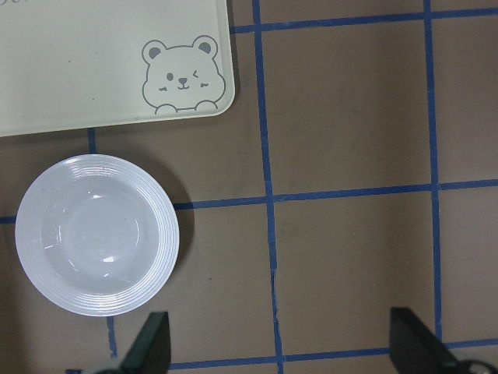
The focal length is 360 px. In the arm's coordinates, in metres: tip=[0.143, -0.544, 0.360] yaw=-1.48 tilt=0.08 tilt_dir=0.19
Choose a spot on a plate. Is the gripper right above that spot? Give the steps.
Plate: at (98, 245)
Spot straight below the gripper: (262, 223)
Offset right in the picture: about -0.235 m
Offset up in the picture: about -0.027 m
Picture right, in the arm's axes = (cos(yaw), sin(yaw)) = (cos(-1.48), sin(-1.48)) = (0.091, -0.996)
Picture up, in the arm's axes = (-sin(yaw), cos(yaw)) = (0.996, 0.091)
Move = offset right * picture right + offset up * picture up = -0.235 * (0.091, -0.996) + (-0.027) * (0.996, 0.091) = (-0.048, 0.232) m
Target = tip + move = (0.143, -0.544) + (-0.048, 0.232) = (0.095, -0.312) m
Distance to move = sqrt((-0.048)^2 + 0.232^2) = 0.237 m
Lined up (within 0.02 m)? 0.237 >= 0.02, so no
